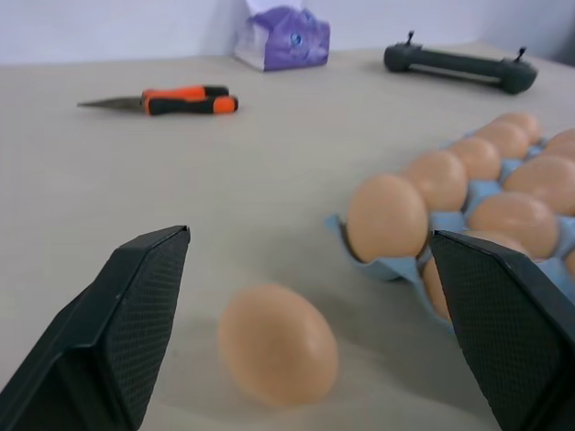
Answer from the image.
> Could you tell me how far apart the point at (462, 170) and the point at (360, 390) really are? Answer in centimeters. Just the number.
13.4
> Need the farther of the point at (462, 170) and the point at (254, 400) from the camera.
point at (462, 170)
> So how much further back is the point at (360, 390) than the point at (487, 252), then? Answer in centimeters. Just the number.
6.1
> Is it more than 28 centimeters from the camera to the point at (320, 344)? Reply YES or NO.
NO
> Is distance camera to the point at (256, 290) smaller than 30 centimeters? Reply YES or NO.
YES
